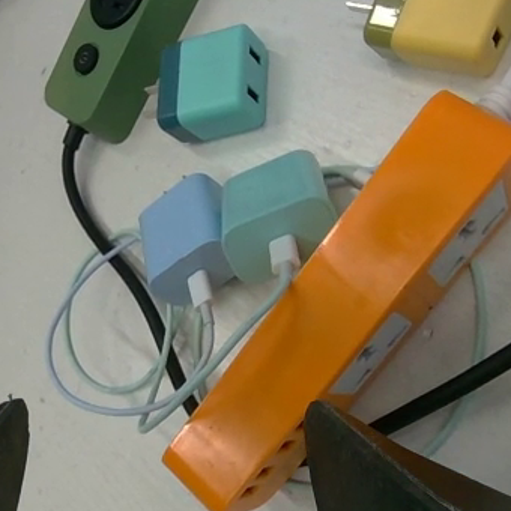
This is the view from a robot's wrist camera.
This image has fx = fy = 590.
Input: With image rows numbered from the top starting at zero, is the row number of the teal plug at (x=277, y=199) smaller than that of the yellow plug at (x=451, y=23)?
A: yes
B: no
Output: B
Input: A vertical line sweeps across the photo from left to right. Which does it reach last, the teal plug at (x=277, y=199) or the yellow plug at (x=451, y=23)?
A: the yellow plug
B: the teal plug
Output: A
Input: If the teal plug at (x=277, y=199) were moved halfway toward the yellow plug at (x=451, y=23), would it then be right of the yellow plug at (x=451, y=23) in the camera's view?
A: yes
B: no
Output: B
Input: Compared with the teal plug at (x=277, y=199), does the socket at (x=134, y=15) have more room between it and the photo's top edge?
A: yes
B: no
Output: B
